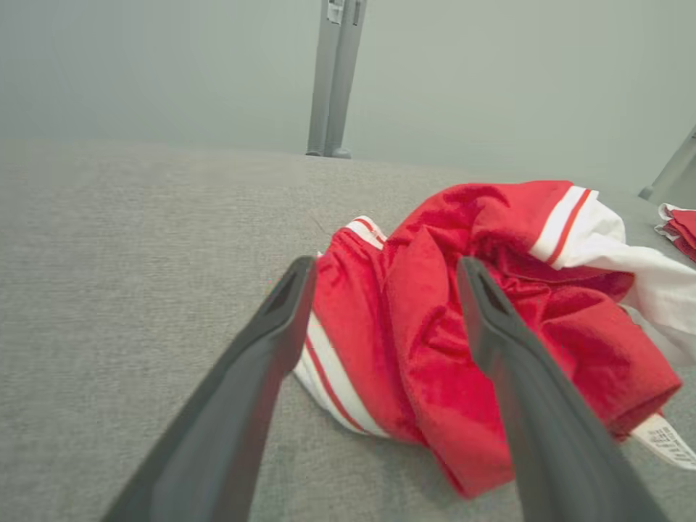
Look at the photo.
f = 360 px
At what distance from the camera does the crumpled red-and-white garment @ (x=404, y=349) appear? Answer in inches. Around 5.5 in.
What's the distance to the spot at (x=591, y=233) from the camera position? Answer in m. 0.169 m.
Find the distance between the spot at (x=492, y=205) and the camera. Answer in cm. The camera is 17.6 cm from the spot at (x=492, y=205).
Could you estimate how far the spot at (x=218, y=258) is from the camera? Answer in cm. It's roughly 22.1 cm from the lens.
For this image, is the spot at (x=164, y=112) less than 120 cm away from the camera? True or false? true
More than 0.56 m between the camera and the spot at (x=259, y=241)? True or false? false
